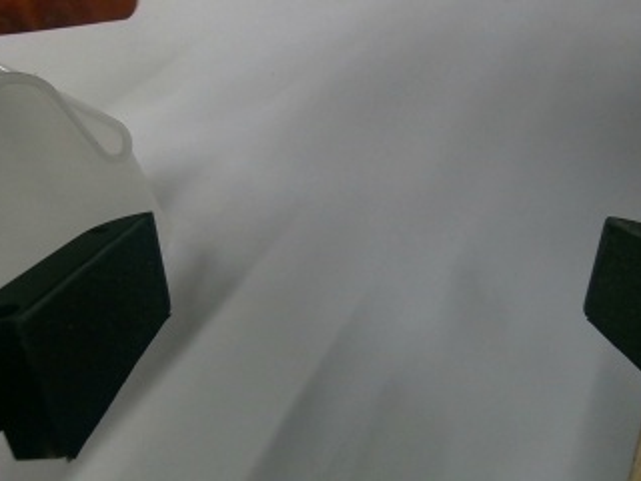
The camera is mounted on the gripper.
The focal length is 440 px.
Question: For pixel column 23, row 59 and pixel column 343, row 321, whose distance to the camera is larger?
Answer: pixel column 23, row 59

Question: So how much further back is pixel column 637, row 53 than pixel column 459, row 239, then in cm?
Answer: about 5.3 centimetres

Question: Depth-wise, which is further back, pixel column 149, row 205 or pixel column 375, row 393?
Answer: pixel column 149, row 205

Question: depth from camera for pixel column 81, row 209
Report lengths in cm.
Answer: about 14.1 centimetres

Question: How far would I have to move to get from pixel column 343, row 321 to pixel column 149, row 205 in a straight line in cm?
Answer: about 8.5 centimetres

